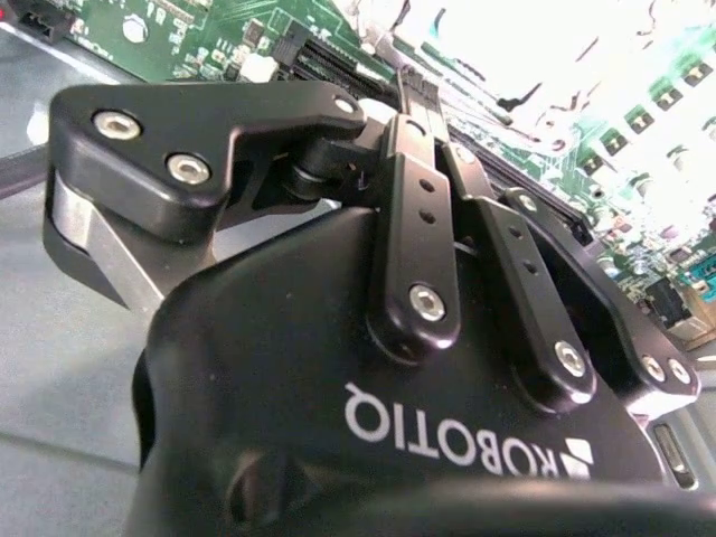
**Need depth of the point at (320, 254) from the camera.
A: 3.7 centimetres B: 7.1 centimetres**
B

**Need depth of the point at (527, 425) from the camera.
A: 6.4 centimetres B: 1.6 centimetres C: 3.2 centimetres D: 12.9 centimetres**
A

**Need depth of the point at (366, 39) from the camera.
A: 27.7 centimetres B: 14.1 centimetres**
B

